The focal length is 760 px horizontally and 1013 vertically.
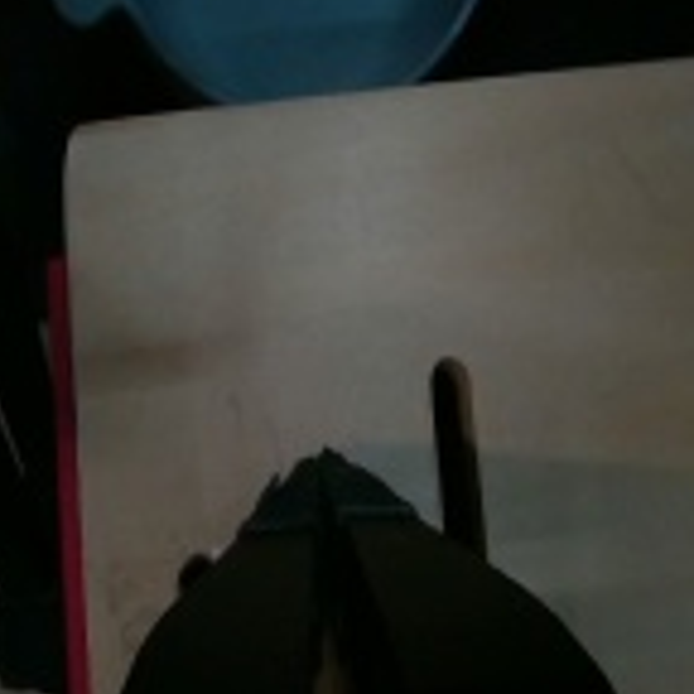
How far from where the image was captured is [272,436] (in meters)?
0.128

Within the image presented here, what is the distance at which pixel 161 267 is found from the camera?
13.1 centimetres

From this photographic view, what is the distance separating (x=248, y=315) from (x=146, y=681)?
0.208 feet

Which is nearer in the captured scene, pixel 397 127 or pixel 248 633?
pixel 248 633

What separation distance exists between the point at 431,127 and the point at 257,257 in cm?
3.6

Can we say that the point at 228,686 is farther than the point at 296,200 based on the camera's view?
No

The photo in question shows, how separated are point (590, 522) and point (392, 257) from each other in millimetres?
49

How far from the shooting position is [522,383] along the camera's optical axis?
0.135 m

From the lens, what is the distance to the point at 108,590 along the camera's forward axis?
123 mm

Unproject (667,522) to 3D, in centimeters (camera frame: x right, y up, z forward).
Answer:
(5.6, -2.3, 13.5)

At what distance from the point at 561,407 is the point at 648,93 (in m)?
0.048

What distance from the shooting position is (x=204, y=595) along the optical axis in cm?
9.2

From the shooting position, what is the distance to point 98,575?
12.3 cm

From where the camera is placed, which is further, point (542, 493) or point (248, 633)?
point (542, 493)

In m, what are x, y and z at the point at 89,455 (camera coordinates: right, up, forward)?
(-0.044, -0.014, 0.125)

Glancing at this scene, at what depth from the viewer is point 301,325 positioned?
0.434 ft

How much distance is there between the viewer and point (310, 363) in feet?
0.431

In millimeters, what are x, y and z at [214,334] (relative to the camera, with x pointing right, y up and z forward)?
(-23, 2, 130)

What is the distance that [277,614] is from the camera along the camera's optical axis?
8.9 centimetres

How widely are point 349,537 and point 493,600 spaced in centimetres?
2.5
